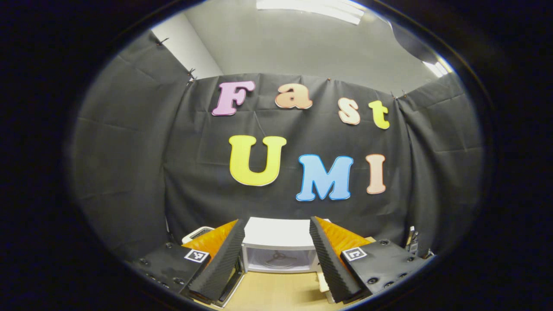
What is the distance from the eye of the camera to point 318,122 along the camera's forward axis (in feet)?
2.758

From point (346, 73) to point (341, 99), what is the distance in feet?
5.236

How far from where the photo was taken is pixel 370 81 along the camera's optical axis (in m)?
1.612

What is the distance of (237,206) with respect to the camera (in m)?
0.759

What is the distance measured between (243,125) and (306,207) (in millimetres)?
697

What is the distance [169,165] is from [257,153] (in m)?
0.639

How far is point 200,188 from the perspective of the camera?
0.757 metres

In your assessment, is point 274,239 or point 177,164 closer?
point 274,239

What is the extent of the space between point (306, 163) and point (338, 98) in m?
0.604

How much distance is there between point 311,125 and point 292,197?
20.40 inches

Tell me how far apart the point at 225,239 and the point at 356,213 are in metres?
0.941

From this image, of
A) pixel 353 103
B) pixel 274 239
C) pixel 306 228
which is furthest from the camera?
pixel 353 103

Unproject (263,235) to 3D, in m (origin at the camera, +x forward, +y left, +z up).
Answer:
(0.489, 0.053, -0.358)

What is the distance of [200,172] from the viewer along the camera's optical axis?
773 millimetres

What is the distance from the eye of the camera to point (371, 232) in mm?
690

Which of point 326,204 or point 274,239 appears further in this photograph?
point 326,204

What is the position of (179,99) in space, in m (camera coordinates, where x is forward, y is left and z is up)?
(0.813, 0.775, 0.547)

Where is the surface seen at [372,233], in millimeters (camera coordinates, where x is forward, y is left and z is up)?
(685, -711, -625)

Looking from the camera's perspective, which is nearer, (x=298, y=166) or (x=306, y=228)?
(x=306, y=228)

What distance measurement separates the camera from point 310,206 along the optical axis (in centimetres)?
77.8

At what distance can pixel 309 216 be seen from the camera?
0.768 m

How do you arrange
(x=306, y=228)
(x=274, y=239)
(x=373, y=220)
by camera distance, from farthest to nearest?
1. (x=373, y=220)
2. (x=306, y=228)
3. (x=274, y=239)

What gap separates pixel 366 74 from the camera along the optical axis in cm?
150.6
